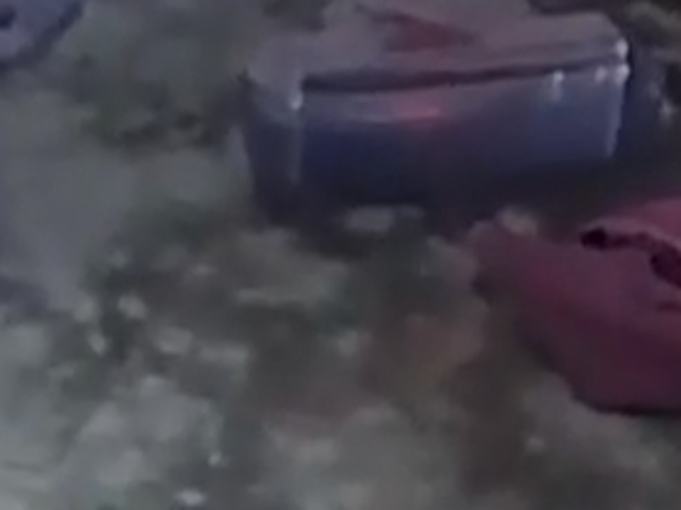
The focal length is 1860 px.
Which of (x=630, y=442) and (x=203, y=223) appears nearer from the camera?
(x=630, y=442)

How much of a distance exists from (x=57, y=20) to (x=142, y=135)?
2.60 inches

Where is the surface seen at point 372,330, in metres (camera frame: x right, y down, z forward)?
(0.010, 0.024, 0.602)

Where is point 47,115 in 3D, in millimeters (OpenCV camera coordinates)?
(-104, -49, 688)

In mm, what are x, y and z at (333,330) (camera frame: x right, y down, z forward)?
(-2, 25, 605)

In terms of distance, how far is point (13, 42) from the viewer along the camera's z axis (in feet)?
2.329

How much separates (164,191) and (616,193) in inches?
6.26

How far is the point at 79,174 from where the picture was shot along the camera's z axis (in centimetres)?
66.8

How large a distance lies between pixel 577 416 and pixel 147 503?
133 mm

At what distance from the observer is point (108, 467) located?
1.860 feet

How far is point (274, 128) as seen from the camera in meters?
0.623

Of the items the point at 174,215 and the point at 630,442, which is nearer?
the point at 630,442

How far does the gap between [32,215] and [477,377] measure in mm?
167

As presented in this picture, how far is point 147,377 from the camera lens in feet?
1.938

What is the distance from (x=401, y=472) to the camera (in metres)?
0.564

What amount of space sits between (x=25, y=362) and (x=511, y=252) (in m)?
0.158

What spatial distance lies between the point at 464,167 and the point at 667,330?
95 mm

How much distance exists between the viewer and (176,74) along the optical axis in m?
0.704

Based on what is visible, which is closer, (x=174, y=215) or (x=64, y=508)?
(x=64, y=508)

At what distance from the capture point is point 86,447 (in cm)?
57.3

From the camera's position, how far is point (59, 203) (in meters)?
0.651
